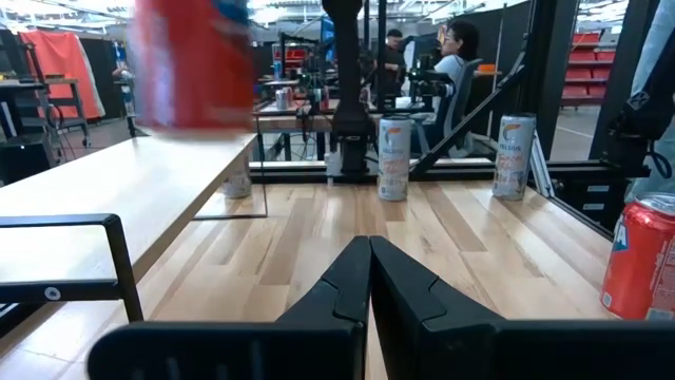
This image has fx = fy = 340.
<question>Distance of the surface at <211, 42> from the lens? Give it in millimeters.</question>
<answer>174</answer>
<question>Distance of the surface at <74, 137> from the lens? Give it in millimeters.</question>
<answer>4456</answer>
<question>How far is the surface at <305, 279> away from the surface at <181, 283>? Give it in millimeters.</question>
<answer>153</answer>
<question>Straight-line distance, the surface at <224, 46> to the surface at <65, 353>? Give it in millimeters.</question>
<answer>333</answer>
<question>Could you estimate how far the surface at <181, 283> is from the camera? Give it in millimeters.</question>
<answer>421</answer>
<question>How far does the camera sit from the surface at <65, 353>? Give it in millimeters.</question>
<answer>319</answer>
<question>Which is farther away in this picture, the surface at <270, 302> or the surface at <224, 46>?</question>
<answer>surface at <270, 302></answer>
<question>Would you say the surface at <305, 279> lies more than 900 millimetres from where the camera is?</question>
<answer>no</answer>
